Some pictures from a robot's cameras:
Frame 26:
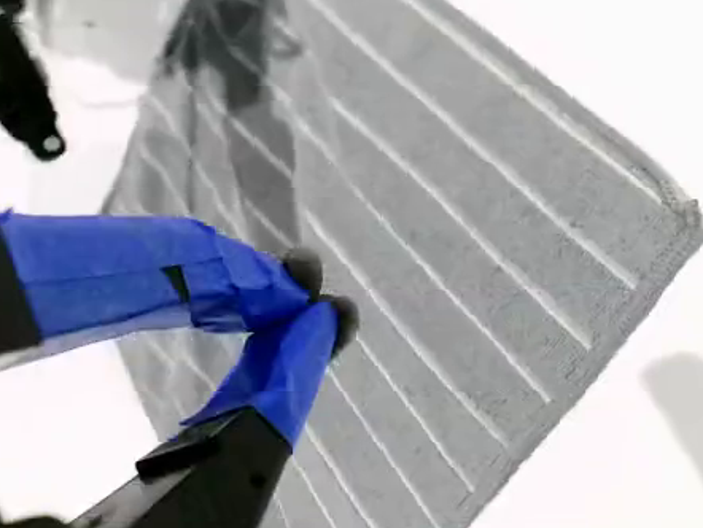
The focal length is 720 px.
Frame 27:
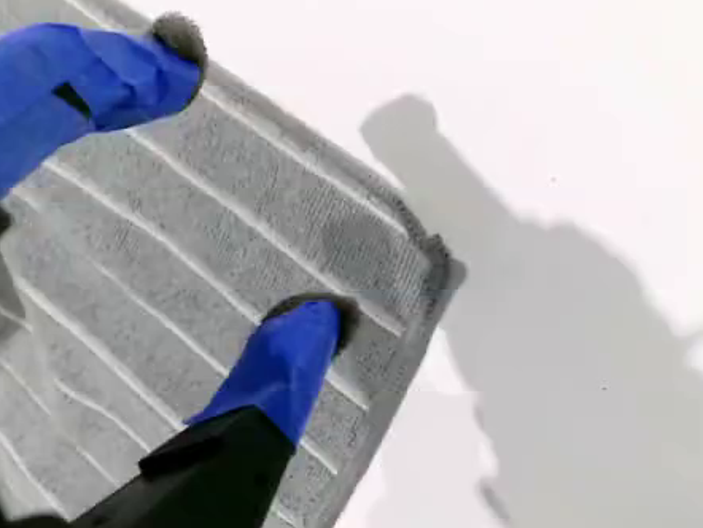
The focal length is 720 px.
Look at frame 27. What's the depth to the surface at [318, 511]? I'd say 8.0 inches.
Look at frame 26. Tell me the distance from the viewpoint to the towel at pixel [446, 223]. Looks like 10.1 inches.
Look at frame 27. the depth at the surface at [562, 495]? Roughly 6.2 inches.
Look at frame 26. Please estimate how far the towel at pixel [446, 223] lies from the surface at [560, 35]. Roughly 3.0 inches in a straight line.
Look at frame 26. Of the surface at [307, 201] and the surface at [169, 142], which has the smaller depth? The surface at [307, 201] is closer.
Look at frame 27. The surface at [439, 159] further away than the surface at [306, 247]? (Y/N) N.
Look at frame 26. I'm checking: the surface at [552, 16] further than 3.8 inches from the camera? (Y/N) Y.
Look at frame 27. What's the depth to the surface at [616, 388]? It's about 5.7 inches away.
